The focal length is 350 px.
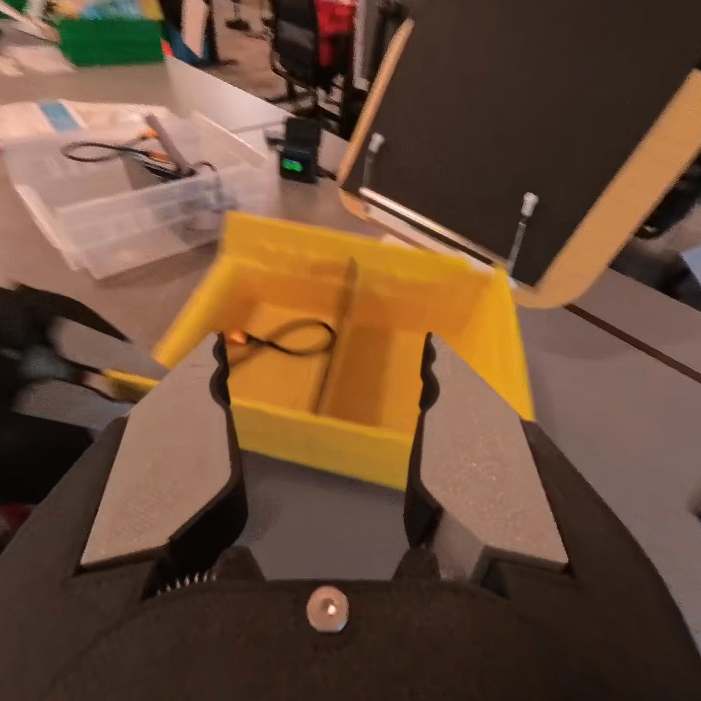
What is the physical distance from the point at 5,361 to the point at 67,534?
211 millimetres

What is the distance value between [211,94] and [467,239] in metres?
0.922

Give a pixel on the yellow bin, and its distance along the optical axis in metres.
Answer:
[493,336], 0.327 metres

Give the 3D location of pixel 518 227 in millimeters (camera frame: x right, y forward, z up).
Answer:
(184, 415, 135)

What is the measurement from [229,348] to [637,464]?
17.45 inches

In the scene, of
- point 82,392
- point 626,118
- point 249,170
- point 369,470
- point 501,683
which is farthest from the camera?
point 249,170

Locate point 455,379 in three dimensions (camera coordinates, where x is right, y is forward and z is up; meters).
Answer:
(0.030, 0.106, -0.009)

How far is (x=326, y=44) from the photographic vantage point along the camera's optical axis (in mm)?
2349

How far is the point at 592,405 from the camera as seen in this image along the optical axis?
432mm

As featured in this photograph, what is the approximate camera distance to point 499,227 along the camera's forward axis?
424 mm

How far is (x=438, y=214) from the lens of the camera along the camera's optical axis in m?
0.451

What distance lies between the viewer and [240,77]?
12.201ft

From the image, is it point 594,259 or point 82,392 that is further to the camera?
point 594,259

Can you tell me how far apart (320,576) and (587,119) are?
0.495m

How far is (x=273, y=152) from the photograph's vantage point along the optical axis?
2.557 ft

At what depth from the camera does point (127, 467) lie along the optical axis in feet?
0.232

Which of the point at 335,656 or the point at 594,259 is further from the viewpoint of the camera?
the point at 594,259

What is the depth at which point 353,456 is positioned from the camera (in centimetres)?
25.9

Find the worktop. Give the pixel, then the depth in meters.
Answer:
(617, 404), 0.437 meters
